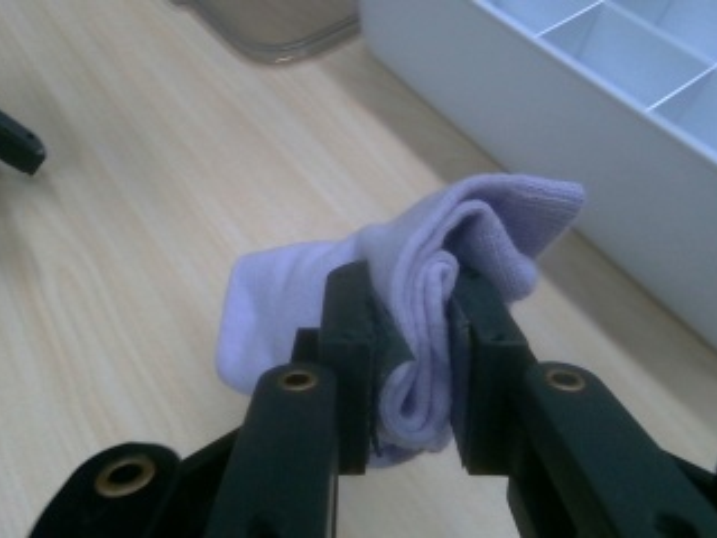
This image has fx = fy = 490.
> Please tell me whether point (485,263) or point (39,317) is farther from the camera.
The farther one is point (39,317).
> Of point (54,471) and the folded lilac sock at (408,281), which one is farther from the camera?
It would be point (54,471).
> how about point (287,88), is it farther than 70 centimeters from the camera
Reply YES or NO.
NO
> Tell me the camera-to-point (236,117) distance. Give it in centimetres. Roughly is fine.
28 centimeters, roughly.
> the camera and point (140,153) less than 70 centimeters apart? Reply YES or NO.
YES
